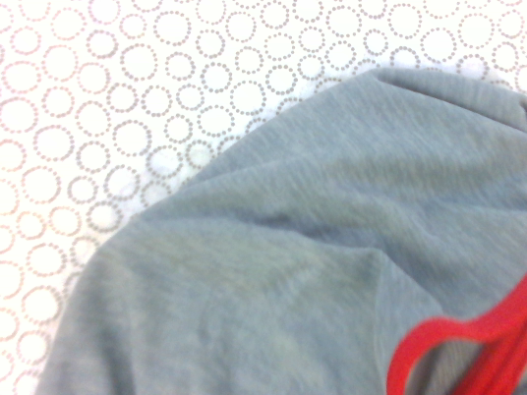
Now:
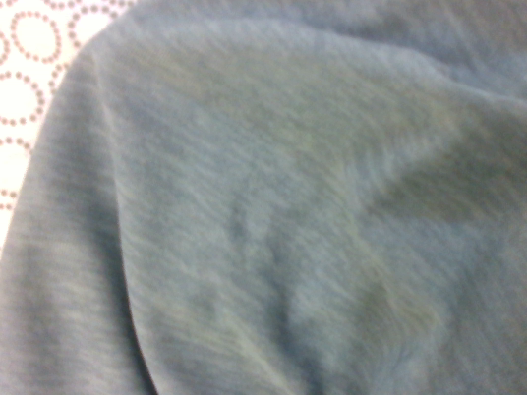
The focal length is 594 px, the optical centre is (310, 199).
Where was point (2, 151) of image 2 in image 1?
[36, 290]
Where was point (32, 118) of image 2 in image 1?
[58, 269]
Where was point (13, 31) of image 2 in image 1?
[50, 218]
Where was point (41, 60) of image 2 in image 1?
[67, 234]
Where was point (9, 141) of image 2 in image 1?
[41, 284]
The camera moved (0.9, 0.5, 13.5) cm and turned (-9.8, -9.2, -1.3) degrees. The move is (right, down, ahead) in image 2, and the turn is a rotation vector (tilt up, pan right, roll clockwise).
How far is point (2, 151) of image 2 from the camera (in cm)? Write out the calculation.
In image 1: (36, 290)
Lens distortion: small
Corrected for the turn = (36, 290) rotated by (9.8, 9.2, 1.3) degrees = (146, 180)
Disparity in x = 146 - 2 = 144 px
Pixels from centre = 146 - 310 = -164 px
Depth = (focal length * move right - pixels from centre * move ahead) / disparity = (594 * 0.9 - (-164) * 13.5) / 144 = (534.6 - (-2214)) / 144 = 2748.6 / 144 = 19.1 cm
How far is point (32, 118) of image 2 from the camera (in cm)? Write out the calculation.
In image 1: (58, 269)
Lens distortion: small
Corrected for the turn = (58, 269) rotated by (9.8, 9.2, 1.3) degrees = (165, 161)
Disparity in x = 165 - 32 = 133 px
Pixels from centre = 165 - 310 = -145 px
Depth = (focal length * move right - pixels from centre * move ahead) / disparity = (594 * 0.9 - (-145) * 13.5) / 133 = (534.6 - (-1957.5)) / 133 = 2492.1 / 133 = 18.7 cm
